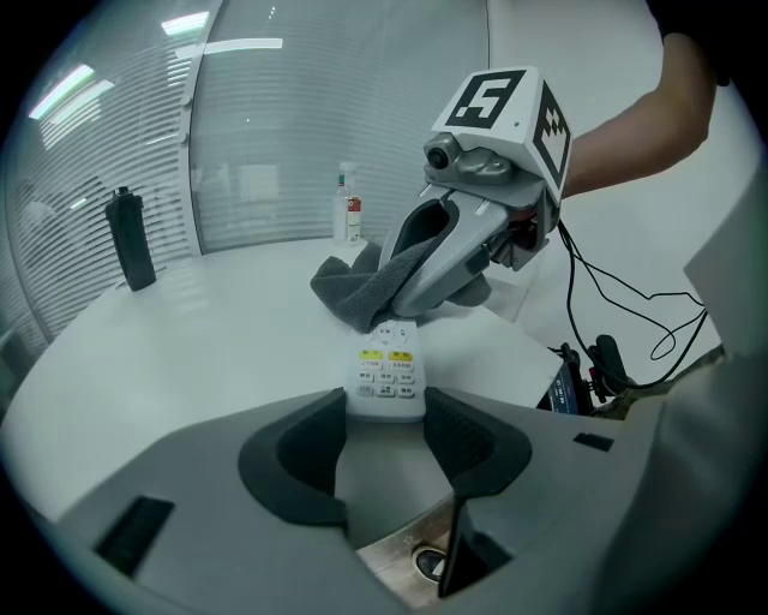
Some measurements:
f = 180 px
**Question:** How wide is the single remote control at <387, 371> where the fingers would close on it? (Unit: mm)
**Answer:** 43

**Question:** Tell me the distance between the camera and the single remote control at <387, 371>. (Unit: mm)
**Answer:** 105

